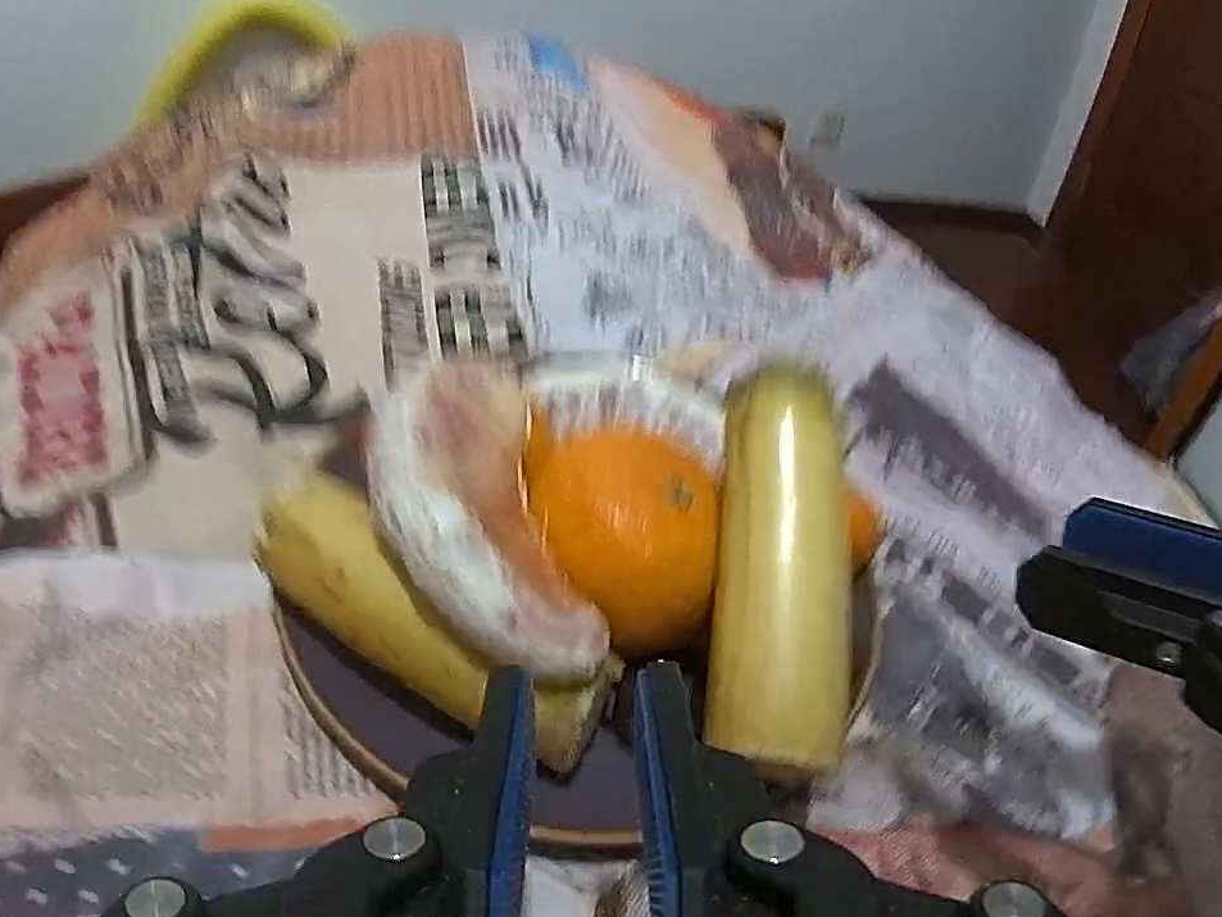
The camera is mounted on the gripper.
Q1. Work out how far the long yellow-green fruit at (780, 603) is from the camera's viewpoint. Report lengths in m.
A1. 0.186 m, roughly.

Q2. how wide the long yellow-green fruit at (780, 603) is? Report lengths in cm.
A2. That'd be about 3.4 cm.

